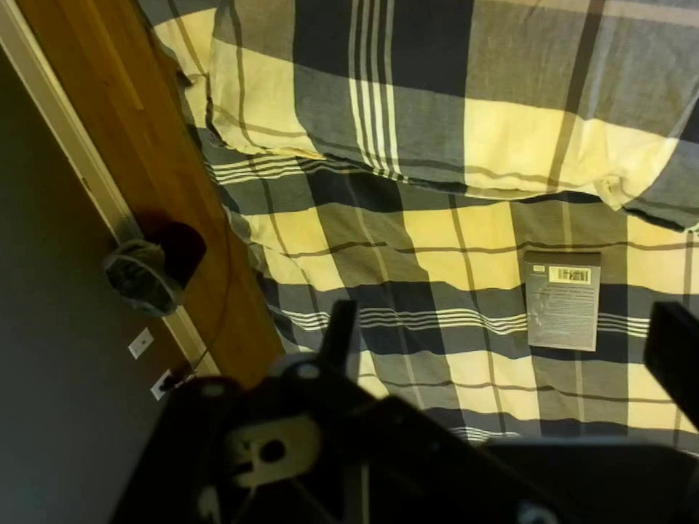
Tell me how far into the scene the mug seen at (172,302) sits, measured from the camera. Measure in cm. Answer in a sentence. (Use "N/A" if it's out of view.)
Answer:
N/A
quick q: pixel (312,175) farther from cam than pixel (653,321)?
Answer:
yep
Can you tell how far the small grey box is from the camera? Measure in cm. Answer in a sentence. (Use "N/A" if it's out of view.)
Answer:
The small grey box sits about 78.3 cm away.
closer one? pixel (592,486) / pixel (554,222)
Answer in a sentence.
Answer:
That would be pixel (592,486).
